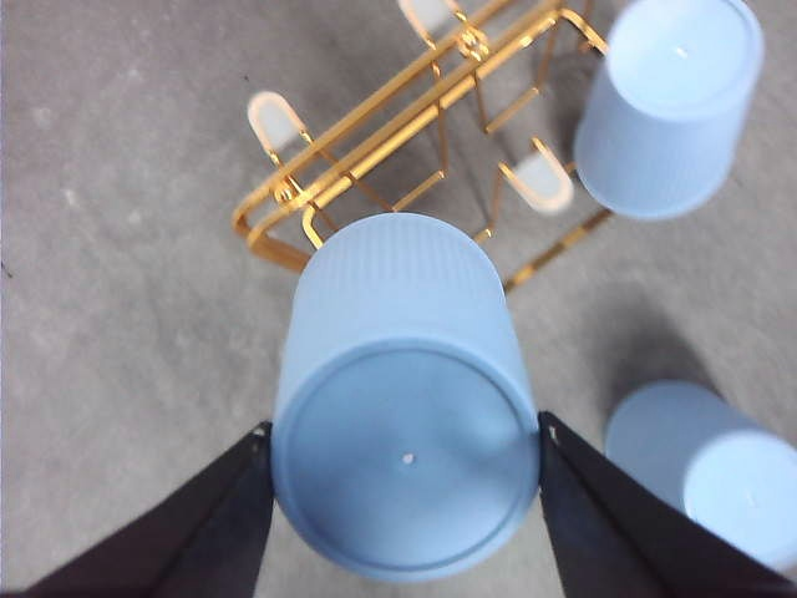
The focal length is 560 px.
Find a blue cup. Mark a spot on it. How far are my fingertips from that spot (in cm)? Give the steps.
Where the fingertips would meet: pixel (412, 435), depth ≈ 12.3 cm
Blue cup: pixel (656, 136), depth ≈ 24.0 cm
Ahead = object depth − fingertip depth = 24.0 − 12.3 = 11.7 cm
Right of the fingertips ≈ 10.4 cm
Down from the fingertips ≈ -9.8 cm
Total distance = √(ahead² + right² + down²) = √(11.7² + 10.4² + (-9.8)²) = 18.5 cm
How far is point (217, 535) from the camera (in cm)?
8.7
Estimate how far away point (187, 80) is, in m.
0.42
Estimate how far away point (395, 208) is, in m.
0.39
